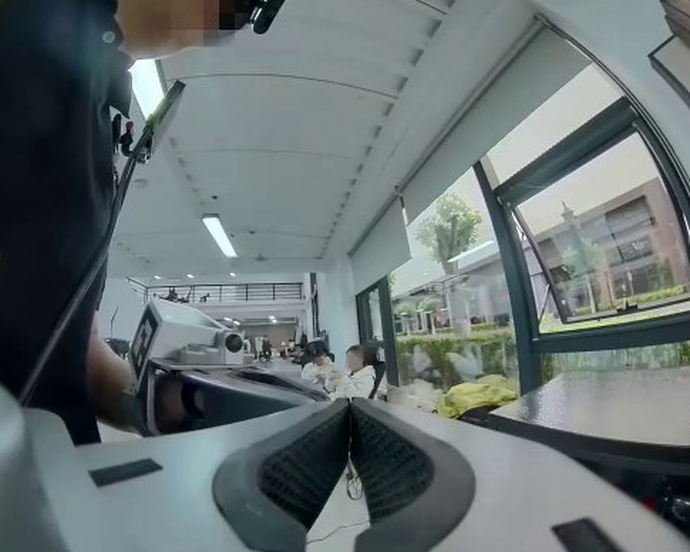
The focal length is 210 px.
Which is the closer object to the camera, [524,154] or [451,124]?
[524,154]

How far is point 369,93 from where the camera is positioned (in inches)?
54.07

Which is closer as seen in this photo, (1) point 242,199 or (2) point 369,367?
(2) point 369,367

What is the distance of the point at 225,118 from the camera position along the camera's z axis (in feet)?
4.613

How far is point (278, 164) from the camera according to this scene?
78.76 inches

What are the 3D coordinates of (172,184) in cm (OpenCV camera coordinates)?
(-165.2, -90.8, 168.3)

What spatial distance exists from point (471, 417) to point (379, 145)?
2203mm

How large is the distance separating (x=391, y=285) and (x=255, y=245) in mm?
2455

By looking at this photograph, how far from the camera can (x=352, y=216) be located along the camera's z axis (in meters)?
2.700

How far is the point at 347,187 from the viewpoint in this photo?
2464mm

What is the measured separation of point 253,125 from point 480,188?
5.822ft

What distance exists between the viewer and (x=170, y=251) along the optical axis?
123.14 inches

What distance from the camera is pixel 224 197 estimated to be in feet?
7.569

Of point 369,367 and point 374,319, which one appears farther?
point 374,319

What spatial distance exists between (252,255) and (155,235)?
5.465 ft

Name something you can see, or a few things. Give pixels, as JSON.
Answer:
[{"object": "fridge", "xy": [629, 427]}]

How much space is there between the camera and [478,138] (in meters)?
1.089

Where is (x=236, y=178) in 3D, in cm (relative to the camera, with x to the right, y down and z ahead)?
(-115.3, -105.4, 207.8)
